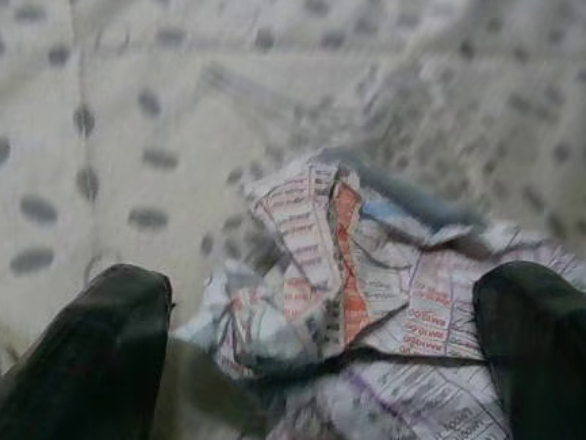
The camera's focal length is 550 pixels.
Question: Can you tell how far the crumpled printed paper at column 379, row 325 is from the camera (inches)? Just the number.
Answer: 3.9

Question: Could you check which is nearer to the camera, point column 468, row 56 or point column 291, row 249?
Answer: point column 291, row 249

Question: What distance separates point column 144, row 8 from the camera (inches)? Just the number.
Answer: 6.1

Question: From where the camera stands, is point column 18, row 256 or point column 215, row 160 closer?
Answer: point column 18, row 256

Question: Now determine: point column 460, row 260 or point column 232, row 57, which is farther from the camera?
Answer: point column 232, row 57

